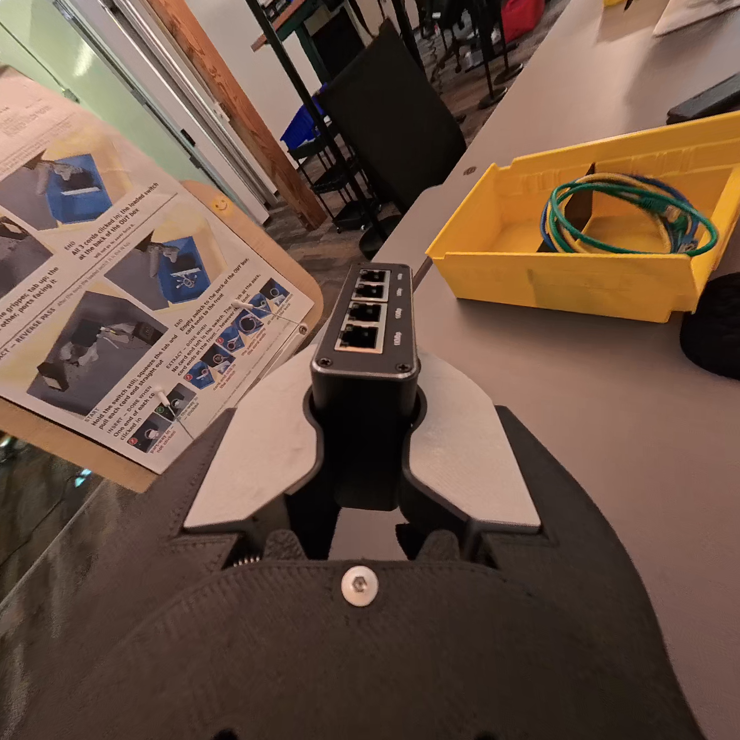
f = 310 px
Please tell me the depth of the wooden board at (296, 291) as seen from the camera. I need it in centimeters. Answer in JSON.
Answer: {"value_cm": 43.4}
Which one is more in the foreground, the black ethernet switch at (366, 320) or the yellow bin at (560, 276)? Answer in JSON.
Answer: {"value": "black ethernet switch"}
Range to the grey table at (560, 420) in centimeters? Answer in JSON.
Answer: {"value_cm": 33.4}
